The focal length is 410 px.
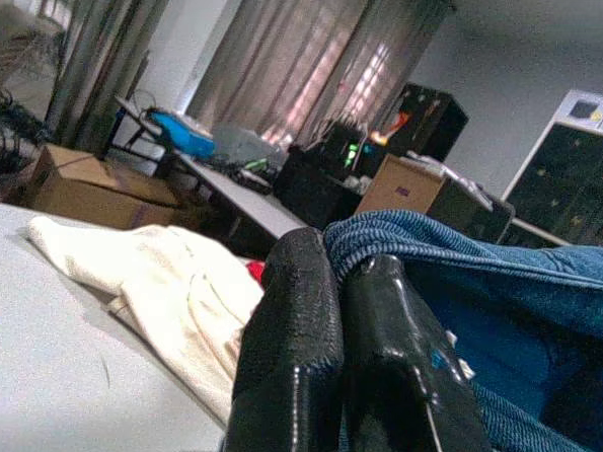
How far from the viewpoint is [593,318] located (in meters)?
0.11

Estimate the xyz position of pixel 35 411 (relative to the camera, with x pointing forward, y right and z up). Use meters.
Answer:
(0.247, -0.161, -0.113)

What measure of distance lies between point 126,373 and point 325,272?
30.3 centimetres

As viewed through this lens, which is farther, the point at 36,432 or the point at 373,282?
the point at 36,432

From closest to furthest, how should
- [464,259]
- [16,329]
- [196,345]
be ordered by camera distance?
[464,259] → [16,329] → [196,345]

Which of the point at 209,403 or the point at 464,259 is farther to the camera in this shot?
the point at 209,403

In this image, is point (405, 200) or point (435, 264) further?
point (405, 200)

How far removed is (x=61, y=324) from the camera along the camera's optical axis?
0.33m

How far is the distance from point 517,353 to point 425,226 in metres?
0.06

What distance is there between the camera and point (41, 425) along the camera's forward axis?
0.794 feet

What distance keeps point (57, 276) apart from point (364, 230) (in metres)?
0.39

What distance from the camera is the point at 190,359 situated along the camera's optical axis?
366mm

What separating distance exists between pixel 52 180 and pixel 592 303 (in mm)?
1258

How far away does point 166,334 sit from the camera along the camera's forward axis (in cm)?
36.8

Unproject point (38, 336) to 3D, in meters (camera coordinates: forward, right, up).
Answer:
(0.304, -0.196, -0.083)

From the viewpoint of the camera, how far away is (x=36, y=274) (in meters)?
0.37

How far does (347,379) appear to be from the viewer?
0.06 meters

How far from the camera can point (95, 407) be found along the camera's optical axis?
0.899 ft

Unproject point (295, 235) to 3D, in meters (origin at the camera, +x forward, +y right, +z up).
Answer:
(0.084, -0.001, -0.002)

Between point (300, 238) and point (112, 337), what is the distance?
1.068ft

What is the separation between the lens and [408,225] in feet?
0.32

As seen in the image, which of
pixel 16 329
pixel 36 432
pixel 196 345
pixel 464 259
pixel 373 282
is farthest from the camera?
pixel 196 345
